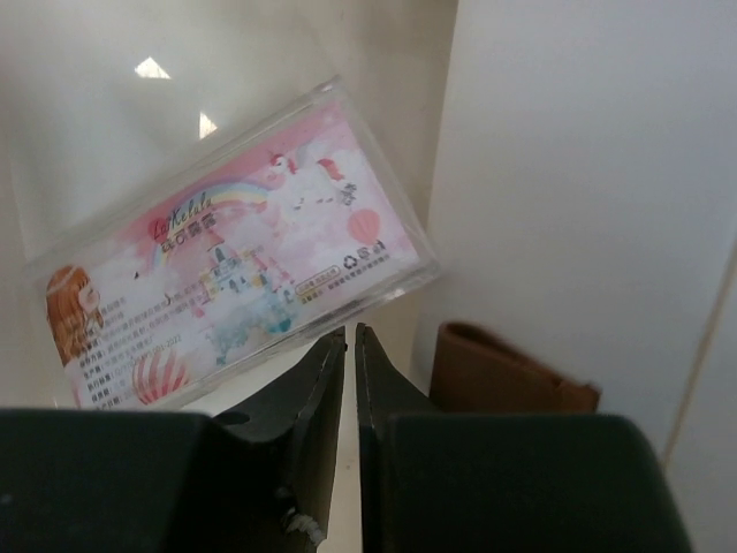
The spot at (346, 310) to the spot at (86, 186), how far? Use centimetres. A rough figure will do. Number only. 11
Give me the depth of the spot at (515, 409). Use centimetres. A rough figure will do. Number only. 9
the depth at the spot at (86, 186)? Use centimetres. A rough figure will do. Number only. 16
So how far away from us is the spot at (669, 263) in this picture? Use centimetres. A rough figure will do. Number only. 7
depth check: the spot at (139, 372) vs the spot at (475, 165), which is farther spot at (139, 372)
